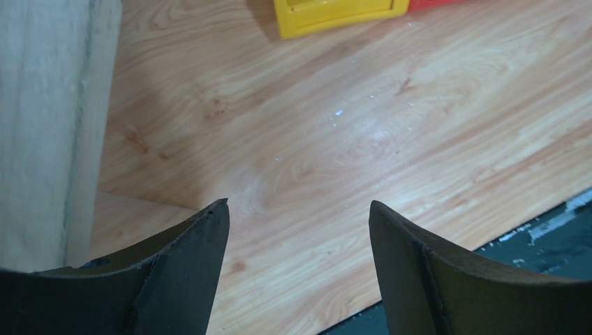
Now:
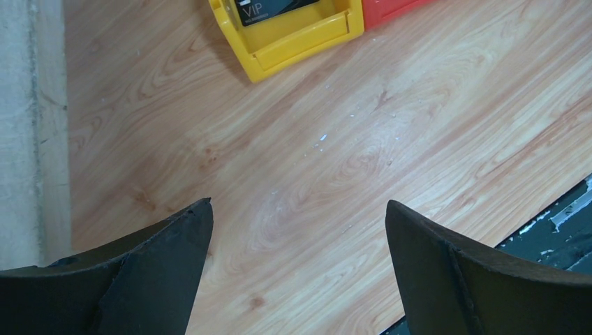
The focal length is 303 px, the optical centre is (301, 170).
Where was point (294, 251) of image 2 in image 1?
[287, 222]
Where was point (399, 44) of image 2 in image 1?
[433, 34]
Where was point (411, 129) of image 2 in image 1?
[425, 122]
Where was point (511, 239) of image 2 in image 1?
[491, 244]
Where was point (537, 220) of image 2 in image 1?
[518, 231]
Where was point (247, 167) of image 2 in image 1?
[255, 127]
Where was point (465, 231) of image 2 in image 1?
[452, 230]
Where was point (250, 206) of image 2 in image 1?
[250, 168]
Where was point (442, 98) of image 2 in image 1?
[460, 98]
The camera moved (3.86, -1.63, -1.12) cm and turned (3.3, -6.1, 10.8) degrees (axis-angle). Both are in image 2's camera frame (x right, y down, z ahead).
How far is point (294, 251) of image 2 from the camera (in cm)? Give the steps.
Match in image 1: (287, 222)
Lens distortion: small
Corrected for the turn = (287, 222) rotated by (-3.3, 6.1, -10.8) degrees = (331, 239)
Shift in x = 331 - 294 = 37 px
Pixels from centre = 331 - 301 = 30 px
Depth = (focal length · move right - pixels from centre · move ahead) / shift = (303 · 3.86 - 30 · (-1.12)) / 37 = (1169.58 - (-33.6)) / 37 = 1203.18 / 37 = 32.5 cm
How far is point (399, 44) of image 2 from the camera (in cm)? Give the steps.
Match in image 1: (433, 34)
Lens distortion: small
Corrected for the turn = (433, 34) rotated by (-3.3, 6.1, -10.8) degrees = (441, 23)
Shift in x = 441 - 399 = 42 px
Pixels from centre = 441 - 301 = 140 px
Depth = (focal length · move right - pixels from centre · move ahead) / shift = (303 · 3.86 - 140 · (-1.12)) / 42 = (1169.58 - (-156.8)) / 42 = 1326.38 / 42 = 31.6 cm
